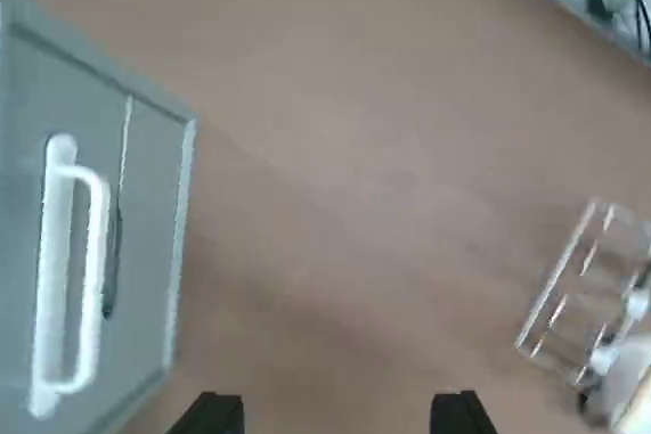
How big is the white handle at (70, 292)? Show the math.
True size ≈ 17.7 cm
Opposite edges: (63, 395), (79, 165)
Apparent size = √((79 - 63)² + (395 - 165)²) = 231 px
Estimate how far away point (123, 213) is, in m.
0.42
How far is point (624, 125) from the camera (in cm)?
59.0
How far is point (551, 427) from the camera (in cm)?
63.7
